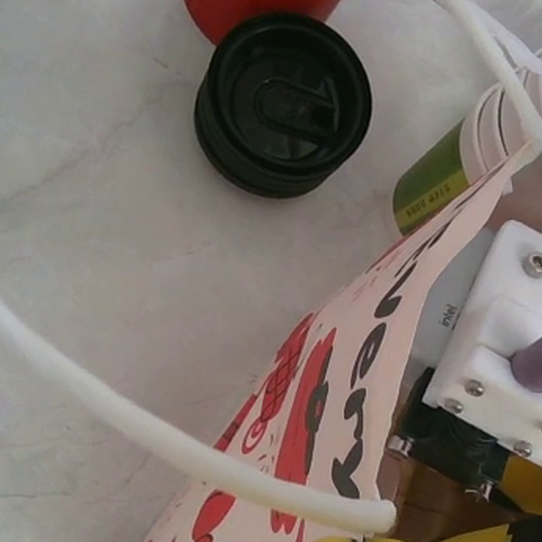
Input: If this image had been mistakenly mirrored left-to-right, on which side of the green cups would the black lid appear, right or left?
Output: Right.
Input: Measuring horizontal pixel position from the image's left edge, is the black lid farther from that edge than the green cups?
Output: No.
